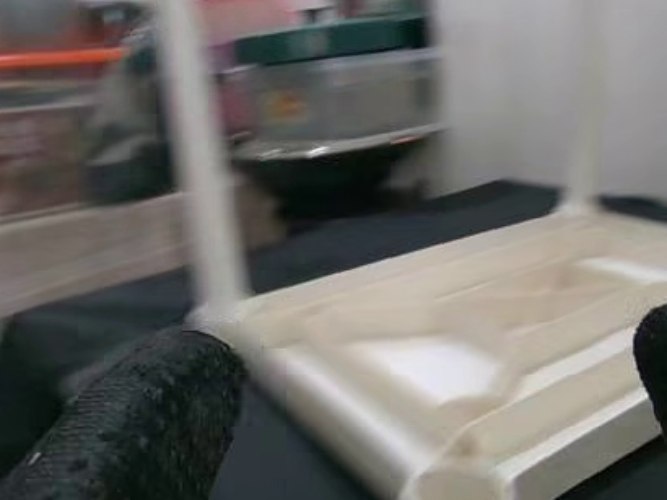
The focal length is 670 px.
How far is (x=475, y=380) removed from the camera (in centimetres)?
45.8

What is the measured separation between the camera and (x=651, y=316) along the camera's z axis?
96mm

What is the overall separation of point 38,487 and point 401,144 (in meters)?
1.098

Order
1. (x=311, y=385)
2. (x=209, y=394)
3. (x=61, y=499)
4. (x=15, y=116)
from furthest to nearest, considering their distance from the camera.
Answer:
(x=15, y=116)
(x=311, y=385)
(x=209, y=394)
(x=61, y=499)

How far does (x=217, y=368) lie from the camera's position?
94 millimetres

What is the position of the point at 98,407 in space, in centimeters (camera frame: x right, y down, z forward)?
(-2.6, 1.7, 7.4)

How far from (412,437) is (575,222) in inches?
18.79

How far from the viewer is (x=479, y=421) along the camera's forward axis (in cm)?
37.1

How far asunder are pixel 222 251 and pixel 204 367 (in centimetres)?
46.9

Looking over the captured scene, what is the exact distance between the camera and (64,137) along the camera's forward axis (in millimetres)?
1197

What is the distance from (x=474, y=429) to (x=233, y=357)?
0.960 feet

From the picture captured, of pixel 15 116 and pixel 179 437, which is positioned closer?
pixel 179 437

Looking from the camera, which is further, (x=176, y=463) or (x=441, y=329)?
(x=441, y=329)

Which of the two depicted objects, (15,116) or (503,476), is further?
(15,116)

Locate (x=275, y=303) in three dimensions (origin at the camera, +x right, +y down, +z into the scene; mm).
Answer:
(-49, 47, 569)

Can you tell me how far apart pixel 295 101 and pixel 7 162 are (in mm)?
489

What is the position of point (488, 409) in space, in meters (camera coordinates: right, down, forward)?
(0.095, 0.099, 0.396)

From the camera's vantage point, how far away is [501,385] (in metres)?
0.442

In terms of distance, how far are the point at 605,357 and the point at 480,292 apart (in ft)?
0.527

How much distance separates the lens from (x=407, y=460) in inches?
14.21

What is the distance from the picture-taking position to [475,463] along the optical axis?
340 millimetres

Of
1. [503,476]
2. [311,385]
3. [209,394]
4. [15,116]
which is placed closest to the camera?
[209,394]

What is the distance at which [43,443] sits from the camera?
2.76 inches
